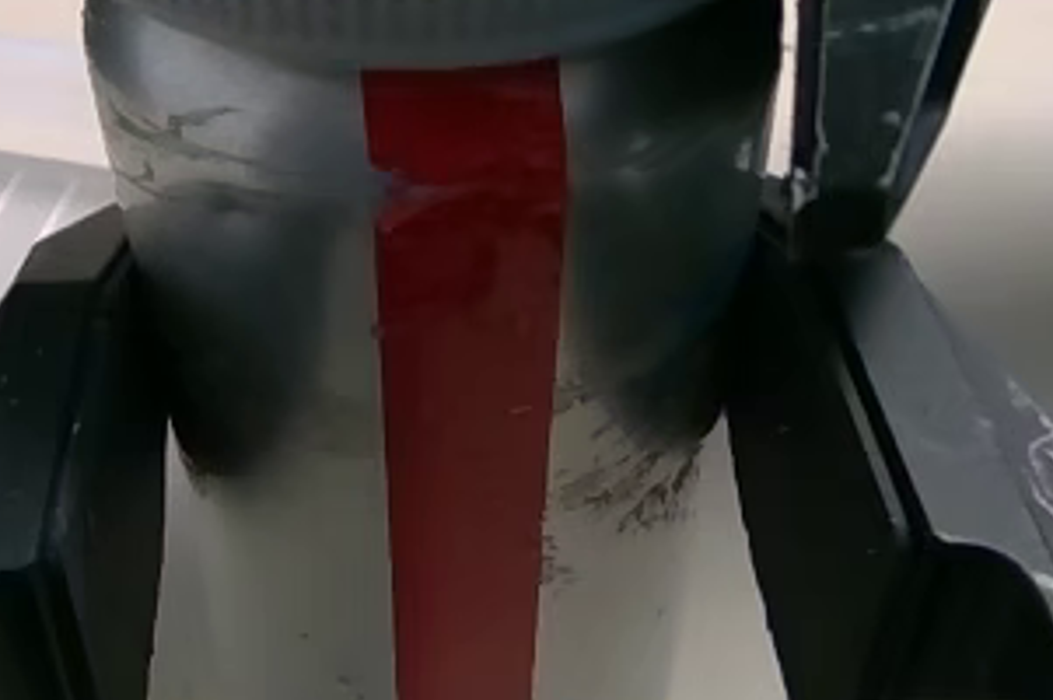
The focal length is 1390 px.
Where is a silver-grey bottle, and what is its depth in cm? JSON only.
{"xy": [428, 204], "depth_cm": 8.6}
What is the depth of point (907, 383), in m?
0.088
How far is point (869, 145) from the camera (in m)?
0.088
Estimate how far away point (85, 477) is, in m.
0.089
